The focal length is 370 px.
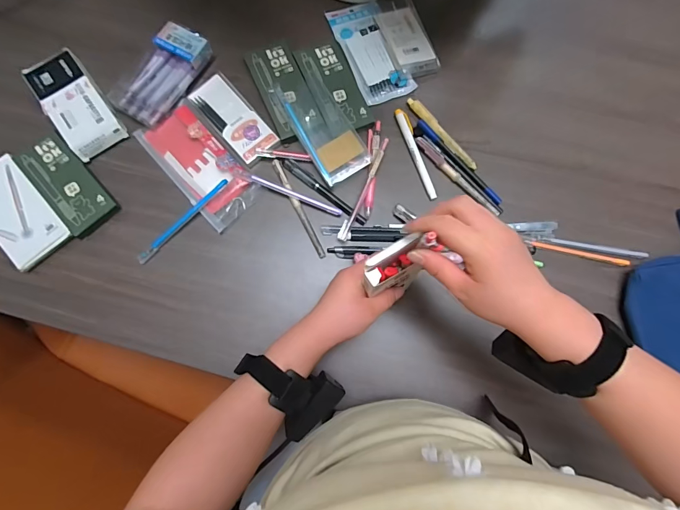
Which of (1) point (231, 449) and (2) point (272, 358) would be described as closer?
(1) point (231, 449)

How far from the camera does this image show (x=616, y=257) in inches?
19.40

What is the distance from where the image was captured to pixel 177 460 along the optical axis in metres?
0.295

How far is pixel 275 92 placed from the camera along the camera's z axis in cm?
51.6

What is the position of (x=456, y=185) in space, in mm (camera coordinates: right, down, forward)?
(160, -95, 512)

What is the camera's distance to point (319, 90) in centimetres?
52.4

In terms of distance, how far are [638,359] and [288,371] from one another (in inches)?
11.20

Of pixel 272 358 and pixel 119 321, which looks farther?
pixel 119 321

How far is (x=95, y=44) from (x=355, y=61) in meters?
0.376

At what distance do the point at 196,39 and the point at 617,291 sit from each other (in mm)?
664

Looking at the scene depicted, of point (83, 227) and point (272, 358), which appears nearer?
point (272, 358)

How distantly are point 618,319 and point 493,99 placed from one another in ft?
1.154

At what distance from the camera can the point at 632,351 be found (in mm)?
290

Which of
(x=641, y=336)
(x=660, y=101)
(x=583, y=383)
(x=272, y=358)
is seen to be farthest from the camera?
(x=660, y=101)

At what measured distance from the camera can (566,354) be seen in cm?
28.2

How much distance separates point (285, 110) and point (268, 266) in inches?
8.53

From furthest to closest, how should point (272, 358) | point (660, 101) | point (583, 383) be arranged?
point (660, 101)
point (272, 358)
point (583, 383)

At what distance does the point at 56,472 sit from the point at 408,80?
748mm

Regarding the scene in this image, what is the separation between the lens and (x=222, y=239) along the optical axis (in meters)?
0.498

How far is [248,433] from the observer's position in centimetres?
31.7

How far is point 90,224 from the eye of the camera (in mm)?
492

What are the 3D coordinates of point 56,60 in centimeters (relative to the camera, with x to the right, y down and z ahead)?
(-40.1, -27.4, 52.5)

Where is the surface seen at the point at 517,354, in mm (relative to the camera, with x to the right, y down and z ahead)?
(158, 89, 332)
